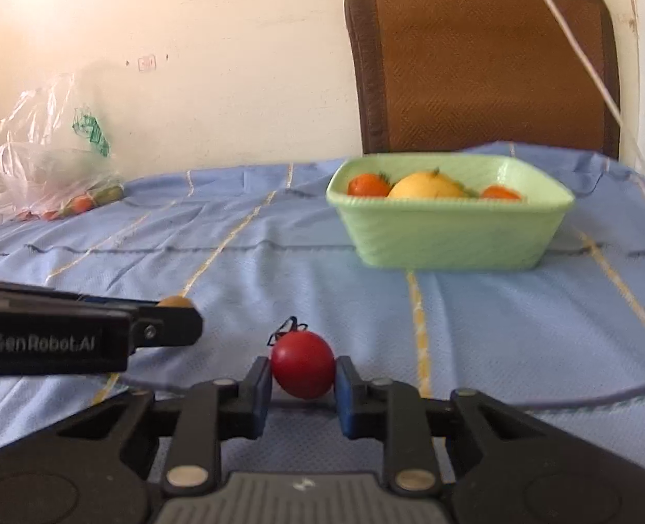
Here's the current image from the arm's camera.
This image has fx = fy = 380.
<question>which is nearer, the tomato located at (303, 364) or the spot at (594, 314)</question>
<answer>The tomato located at (303, 364)</answer>
<question>what is distance of the spot at (6, 350) to the camera
Round it.</question>
<answer>~0.07 meters</answer>
<question>For the log: distance between the green basket located at (450, 232) and the tomato located at (303, 364)? Round it.</question>
<answer>~0.14 meters</answer>
<question>What is the depth value of the green basket located at (450, 232)? Round it.</question>
<answer>~0.23 meters</answer>
<question>Which is at a greater distance from the camera, the spot at (118, 59) or the spot at (624, 323)?</question>
<answer>The spot at (118, 59)</answer>
<question>At what distance from the camera does the spot at (260, 125) appear? Round it.</question>
<answer>~0.53 meters</answer>
<question>Find the distance between the spot at (310, 271) and the camera. Round it.</question>
<answer>~0.27 meters</answer>
<question>Camera distance of the spot at (499, 330)? Round it.</question>
<answer>~0.19 meters</answer>
